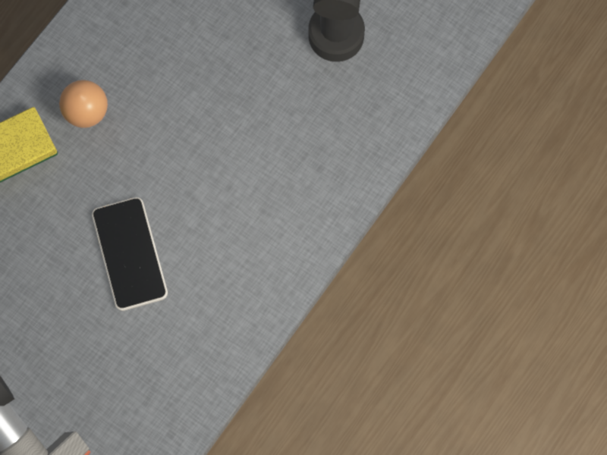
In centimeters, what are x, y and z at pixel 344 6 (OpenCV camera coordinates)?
(5.4, -29.2, 184.4)

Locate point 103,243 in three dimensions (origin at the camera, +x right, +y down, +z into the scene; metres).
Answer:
(-0.275, 0.022, 1.927)

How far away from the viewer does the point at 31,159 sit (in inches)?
76.54

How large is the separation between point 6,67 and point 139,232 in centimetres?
112.1

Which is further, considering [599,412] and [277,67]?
[599,412]

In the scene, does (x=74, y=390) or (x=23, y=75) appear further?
(x=23, y=75)

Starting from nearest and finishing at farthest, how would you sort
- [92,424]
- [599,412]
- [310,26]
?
[92,424]
[310,26]
[599,412]

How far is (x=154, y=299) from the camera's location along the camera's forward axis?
1.90 metres

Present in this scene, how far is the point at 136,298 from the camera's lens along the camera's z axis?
1905 millimetres

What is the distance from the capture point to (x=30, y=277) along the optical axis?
192.2 centimetres

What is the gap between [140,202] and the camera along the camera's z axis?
76.50 inches

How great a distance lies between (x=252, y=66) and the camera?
200.9cm

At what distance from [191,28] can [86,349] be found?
491 millimetres

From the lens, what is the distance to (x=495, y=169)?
9.376 feet

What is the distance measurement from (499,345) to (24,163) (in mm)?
1167

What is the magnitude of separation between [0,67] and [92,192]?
3.490 ft

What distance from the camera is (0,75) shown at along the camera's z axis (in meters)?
2.92

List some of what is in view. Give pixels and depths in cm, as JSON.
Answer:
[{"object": "ball", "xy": [83, 104], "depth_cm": 192.5}]
